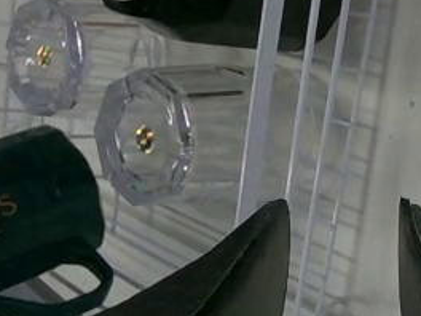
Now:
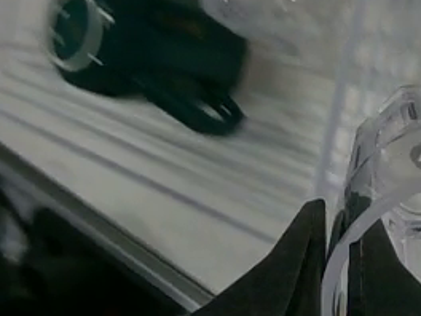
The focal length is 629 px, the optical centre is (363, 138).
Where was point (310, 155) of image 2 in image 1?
hidden
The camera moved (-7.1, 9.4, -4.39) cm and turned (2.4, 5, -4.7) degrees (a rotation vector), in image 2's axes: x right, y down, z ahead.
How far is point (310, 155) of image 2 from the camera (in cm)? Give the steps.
In image 1: hidden, so can't triangulate
Estimated depth ≈ 44.9 cm
